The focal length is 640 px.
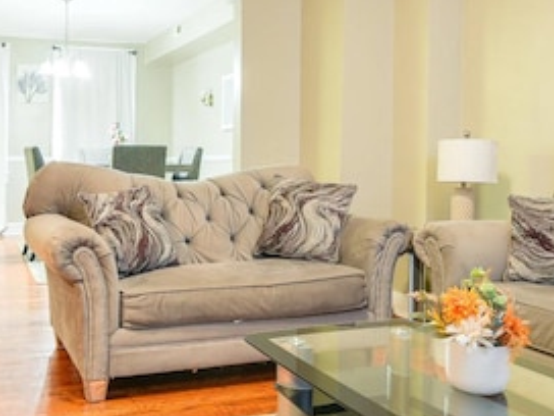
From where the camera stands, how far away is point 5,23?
7160mm

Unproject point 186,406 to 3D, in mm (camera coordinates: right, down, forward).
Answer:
(-363, 776, 2483)

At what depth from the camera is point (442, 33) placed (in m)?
4.09

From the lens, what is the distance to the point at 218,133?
7653 mm

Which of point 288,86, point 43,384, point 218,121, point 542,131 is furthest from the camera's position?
point 218,121

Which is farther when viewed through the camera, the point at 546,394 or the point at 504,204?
the point at 504,204

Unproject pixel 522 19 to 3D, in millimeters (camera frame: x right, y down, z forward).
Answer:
(1331, -1049, 3774)

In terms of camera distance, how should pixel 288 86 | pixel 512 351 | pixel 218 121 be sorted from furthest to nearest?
pixel 218 121 > pixel 288 86 > pixel 512 351

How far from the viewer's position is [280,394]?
1679mm

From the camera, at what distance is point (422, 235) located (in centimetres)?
300

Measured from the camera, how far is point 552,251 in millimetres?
2812

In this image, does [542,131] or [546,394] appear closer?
[546,394]

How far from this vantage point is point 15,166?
785 centimetres

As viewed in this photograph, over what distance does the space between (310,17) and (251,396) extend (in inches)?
110

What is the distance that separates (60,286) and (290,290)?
3.28 ft

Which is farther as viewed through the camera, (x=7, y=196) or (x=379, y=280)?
(x=7, y=196)

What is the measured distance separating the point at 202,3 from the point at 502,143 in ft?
12.7

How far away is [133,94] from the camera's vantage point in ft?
28.3

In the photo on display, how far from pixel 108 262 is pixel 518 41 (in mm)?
2663

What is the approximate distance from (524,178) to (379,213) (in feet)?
2.97

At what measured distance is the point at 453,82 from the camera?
13.5ft

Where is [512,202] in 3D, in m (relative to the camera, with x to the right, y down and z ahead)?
(1.01, -0.03, 3.00)

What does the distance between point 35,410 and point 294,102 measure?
2.88 metres
